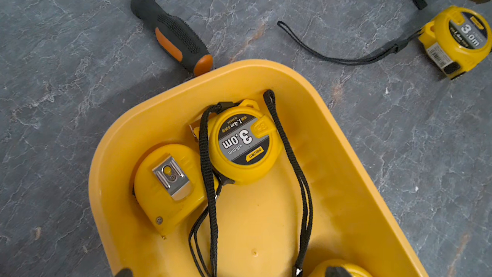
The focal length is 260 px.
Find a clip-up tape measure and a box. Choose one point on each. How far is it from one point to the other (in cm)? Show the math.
Clip-up tape measure: at (166, 183), depth: about 19.2 cm
Box: at (255, 239), depth: about 21.1 cm
Difference across the image: about 8.2 cm
Depth difference = 21.1 - 19.2 = 1.9 cm
Straight-line distance = sqrt(difference across the image^2 + depth difference^2) = sqrt(8.2^2 + 1.9^2) = 8.4 cm
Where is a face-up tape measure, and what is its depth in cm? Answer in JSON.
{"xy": [244, 143], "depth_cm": 19.8}
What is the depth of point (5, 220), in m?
0.200
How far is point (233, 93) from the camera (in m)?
0.202
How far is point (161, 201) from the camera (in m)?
0.190
